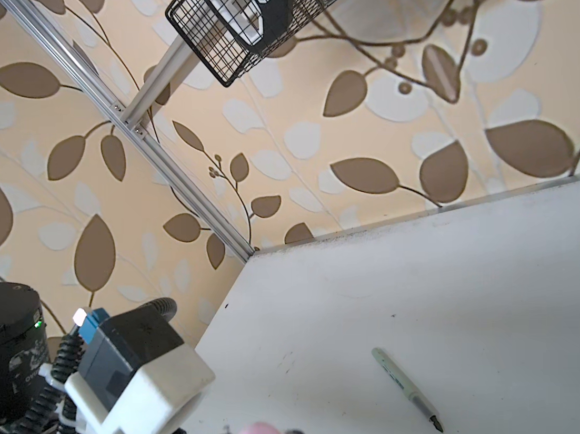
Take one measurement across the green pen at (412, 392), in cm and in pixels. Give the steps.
Actual span ≈ 11.1 cm
Endpoints: (373, 348), (442, 426)
Span in pixels = √((442 − 373)² + (426 − 348)²) = 104 px
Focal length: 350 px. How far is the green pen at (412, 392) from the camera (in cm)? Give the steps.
Depth = focal length × actual span ÷ span in pixels = 350 × 11.1 ÷ 104 = 37.4 cm
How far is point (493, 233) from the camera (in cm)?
43.2
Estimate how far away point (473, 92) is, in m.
0.42
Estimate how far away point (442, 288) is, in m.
0.43
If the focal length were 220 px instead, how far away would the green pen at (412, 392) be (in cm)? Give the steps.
Depth = focal length × actual span ÷ span in pixels = 220 × 11.1 ÷ 104 = 23.5 cm
